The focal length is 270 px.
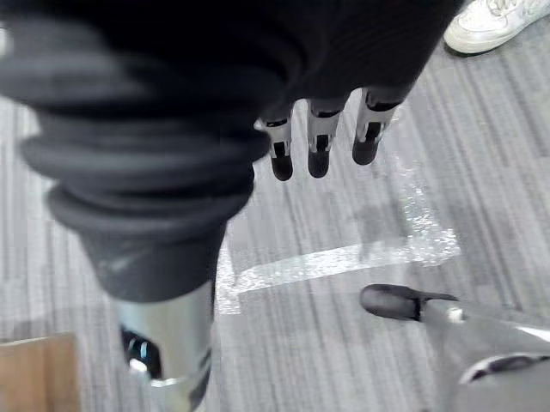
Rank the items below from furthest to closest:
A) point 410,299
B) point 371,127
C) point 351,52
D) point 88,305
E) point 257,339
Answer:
1. point 88,305
2. point 257,339
3. point 410,299
4. point 371,127
5. point 351,52

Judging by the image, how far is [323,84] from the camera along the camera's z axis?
0.09m

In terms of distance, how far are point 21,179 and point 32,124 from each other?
0.18 metres

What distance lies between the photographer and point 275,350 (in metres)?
0.61

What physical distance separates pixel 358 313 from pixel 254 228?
0.959 feet

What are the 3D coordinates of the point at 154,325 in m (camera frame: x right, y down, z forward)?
(-0.033, 0.033, 0.084)

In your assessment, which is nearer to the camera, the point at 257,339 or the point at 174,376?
the point at 174,376

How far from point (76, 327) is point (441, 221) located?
97.4 centimetres

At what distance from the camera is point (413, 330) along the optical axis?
0.54 meters

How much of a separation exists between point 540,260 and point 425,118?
348mm

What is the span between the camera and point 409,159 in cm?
57.7

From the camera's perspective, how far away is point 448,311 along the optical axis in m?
0.42

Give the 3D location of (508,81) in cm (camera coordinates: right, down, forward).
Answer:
(49.6, -27.7, 54.1)

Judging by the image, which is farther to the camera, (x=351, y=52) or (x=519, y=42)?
(x=519, y=42)

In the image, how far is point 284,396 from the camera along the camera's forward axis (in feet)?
1.96

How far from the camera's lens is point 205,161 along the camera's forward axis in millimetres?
52

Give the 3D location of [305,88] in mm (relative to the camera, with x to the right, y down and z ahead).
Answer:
(14, -43, 90)

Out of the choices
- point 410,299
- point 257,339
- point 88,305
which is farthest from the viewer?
point 88,305

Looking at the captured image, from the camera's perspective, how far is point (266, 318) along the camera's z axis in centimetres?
62.1

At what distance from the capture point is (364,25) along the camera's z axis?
0.225 ft

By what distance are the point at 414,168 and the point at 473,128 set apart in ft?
0.45

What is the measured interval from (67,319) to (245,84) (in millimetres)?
977

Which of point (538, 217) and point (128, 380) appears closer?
point (538, 217)
